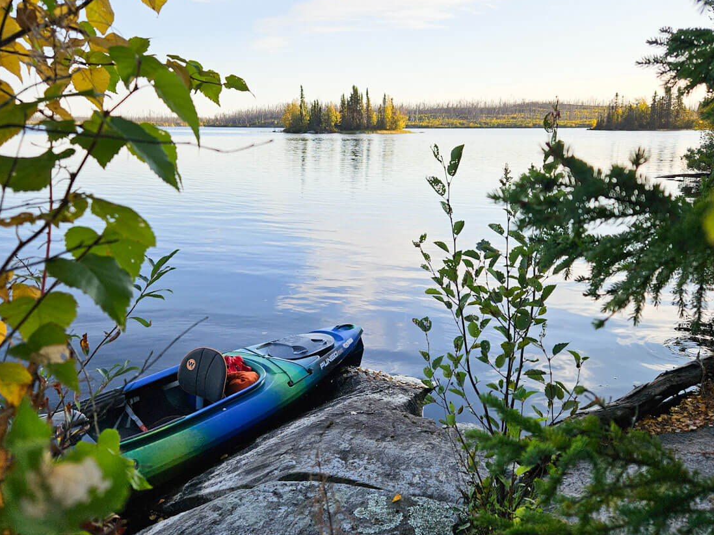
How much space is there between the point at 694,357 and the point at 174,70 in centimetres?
1256

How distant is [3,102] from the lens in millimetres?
820

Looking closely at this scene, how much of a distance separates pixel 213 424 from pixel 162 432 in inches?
22.5

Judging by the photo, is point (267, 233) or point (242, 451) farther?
point (267, 233)

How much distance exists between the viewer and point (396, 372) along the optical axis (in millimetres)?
10161

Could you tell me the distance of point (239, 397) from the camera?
621 cm

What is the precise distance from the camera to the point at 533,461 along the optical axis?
150 centimetres

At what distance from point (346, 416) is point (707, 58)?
4553 mm

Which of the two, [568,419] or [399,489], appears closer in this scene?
[568,419]

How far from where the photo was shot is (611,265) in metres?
1.43

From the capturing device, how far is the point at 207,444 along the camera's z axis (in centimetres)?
563

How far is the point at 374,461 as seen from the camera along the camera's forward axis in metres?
4.08

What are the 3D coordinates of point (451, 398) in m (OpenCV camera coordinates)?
(1.50, 2.07, 8.10)

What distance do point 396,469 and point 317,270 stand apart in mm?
12807

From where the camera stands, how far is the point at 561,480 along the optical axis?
160 centimetres

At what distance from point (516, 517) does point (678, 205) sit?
1847 mm

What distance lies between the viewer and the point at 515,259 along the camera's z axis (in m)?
3.16

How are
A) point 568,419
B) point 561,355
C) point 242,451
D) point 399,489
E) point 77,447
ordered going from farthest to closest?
point 561,355 > point 242,451 > point 399,489 > point 568,419 > point 77,447

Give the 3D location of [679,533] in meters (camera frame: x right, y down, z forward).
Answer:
(0.90, 0.74, 1.44)

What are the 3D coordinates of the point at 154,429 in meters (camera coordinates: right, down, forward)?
(-2.13, 1.69, 5.39)

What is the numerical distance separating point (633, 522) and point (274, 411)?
17.9 ft

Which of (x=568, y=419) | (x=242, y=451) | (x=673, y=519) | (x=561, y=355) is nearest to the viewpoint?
(x=673, y=519)

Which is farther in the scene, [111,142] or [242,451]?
[242,451]
